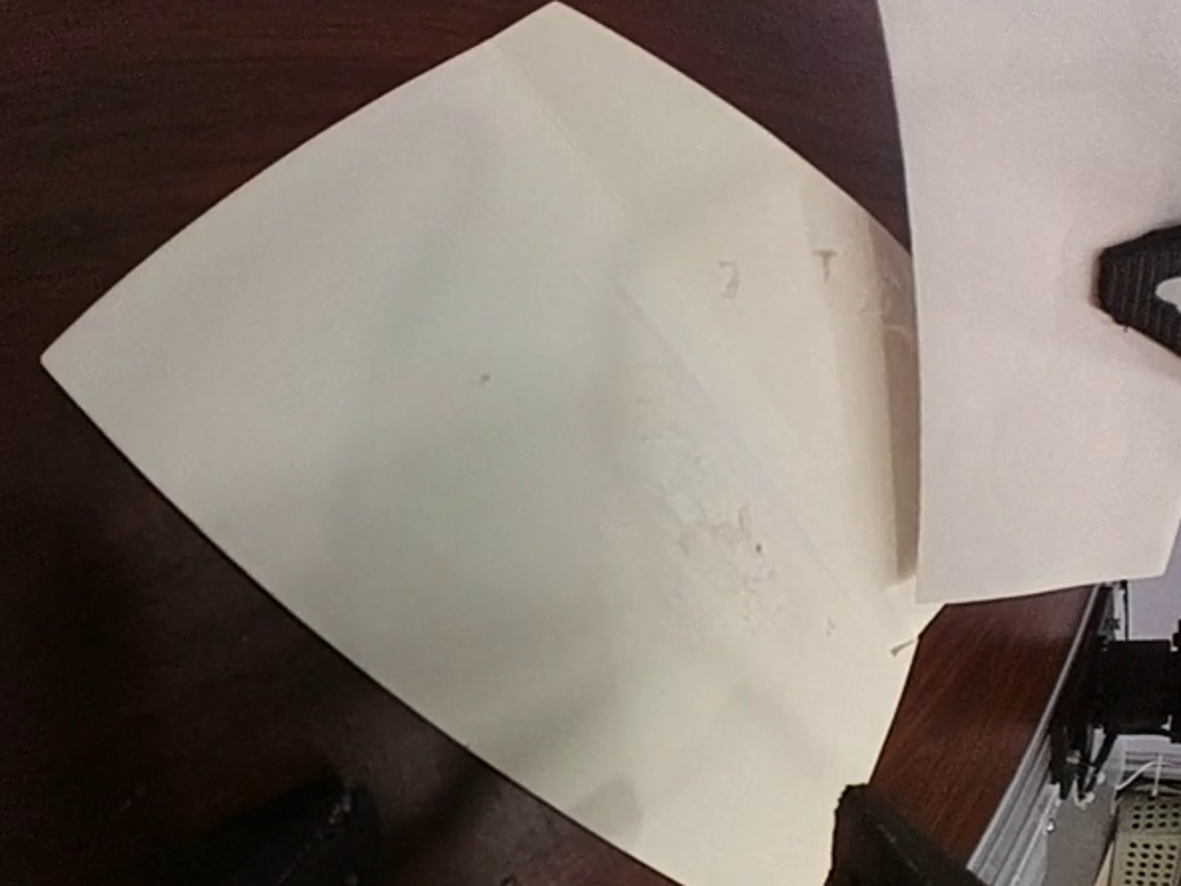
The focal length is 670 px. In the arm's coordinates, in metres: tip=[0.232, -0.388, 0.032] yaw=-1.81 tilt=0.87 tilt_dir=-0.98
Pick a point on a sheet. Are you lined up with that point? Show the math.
Sheet: pixel (526, 379)
Where the gripper would land, going straight down: (517, 787)
Gap right in the image ≈ 0.000 m
Gap up in the image ≈ 0.075 m
Image right, in the arm's axes = (cos(yaw), sin(yaw)) = (cos(-1.81), sin(-1.81)) = (-0.237, -0.972)
Image up, in the arm's axes = (-sin(yaw), cos(yaw)) = (0.972, -0.237)
Move = gap right * image right + gap up * image up = 0.000 * (-0.237, -0.972) + 0.075 * (0.972, -0.237) = (0.073, -0.018) m
Target = tip + move = (0.232, -0.388) + (0.073, -0.018) = (0.305, -0.406) m
Length of the move = sqrt(0.073^2 + (-0.018)^2) = 0.075 m
Lined up (within 0.02 m)? 0.075 >= 0.02, so no
